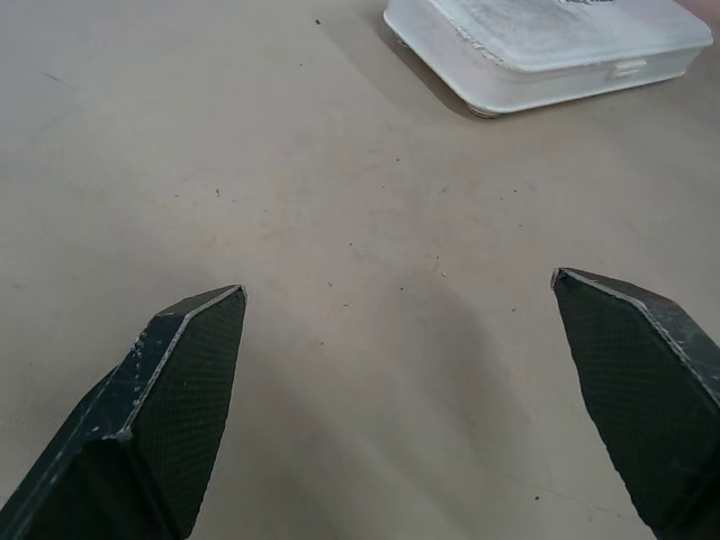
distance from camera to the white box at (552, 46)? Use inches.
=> 8 in.
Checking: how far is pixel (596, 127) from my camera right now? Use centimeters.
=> The camera is 21 cm from pixel (596, 127).
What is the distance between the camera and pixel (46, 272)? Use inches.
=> Roughly 4 in from the viewpoint.
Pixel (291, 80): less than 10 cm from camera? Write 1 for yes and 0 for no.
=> 0
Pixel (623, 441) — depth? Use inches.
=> Estimated at 3 in.
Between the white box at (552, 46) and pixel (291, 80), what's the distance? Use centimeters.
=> I'd say 12 cm.
